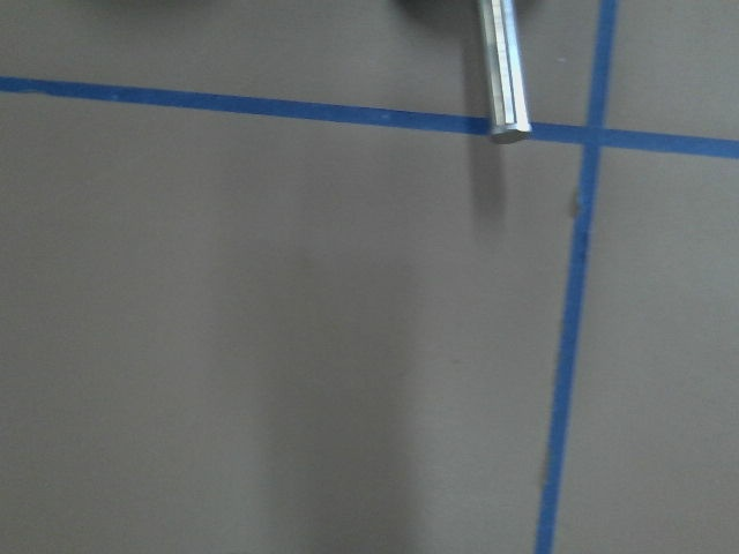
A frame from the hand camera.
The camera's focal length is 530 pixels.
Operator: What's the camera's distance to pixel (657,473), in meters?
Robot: 0.307
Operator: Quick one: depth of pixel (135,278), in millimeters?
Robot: 337
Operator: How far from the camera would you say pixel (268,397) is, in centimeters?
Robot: 33.0
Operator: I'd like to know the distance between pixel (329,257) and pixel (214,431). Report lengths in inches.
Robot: 5.2
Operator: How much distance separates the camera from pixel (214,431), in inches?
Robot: 13.2
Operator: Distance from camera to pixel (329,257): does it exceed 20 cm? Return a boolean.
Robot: true
